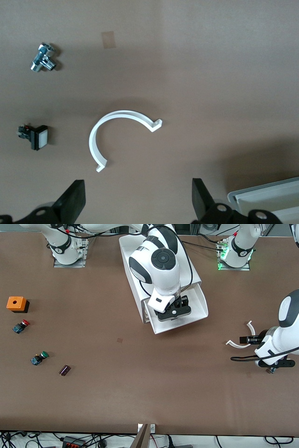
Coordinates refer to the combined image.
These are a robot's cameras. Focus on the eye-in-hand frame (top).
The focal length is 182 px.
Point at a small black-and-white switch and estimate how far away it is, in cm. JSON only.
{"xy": [34, 138], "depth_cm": 39.4}
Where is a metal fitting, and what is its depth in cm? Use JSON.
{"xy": [43, 58], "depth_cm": 34.2}
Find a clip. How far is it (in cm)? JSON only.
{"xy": [94, 138], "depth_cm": 41.4}
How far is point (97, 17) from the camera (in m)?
0.32
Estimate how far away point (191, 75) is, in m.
0.36
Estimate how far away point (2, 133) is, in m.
0.43
